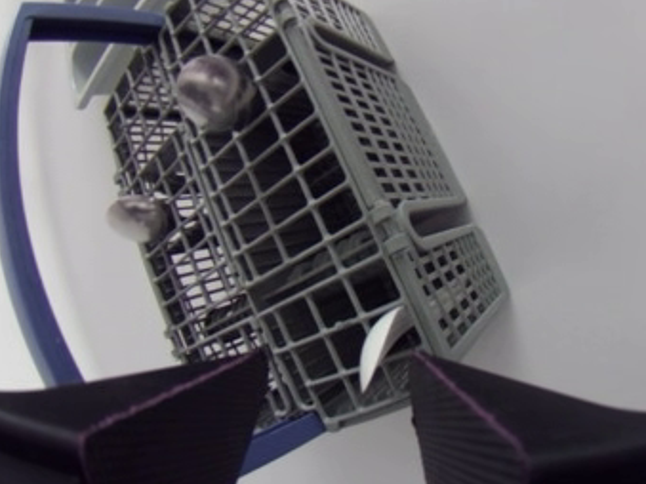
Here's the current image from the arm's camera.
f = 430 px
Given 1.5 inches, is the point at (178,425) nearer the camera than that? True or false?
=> False.
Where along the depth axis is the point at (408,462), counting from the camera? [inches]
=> 11.3 inches.
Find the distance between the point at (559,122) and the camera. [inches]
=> 8.1 inches.
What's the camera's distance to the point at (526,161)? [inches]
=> 8.6 inches.
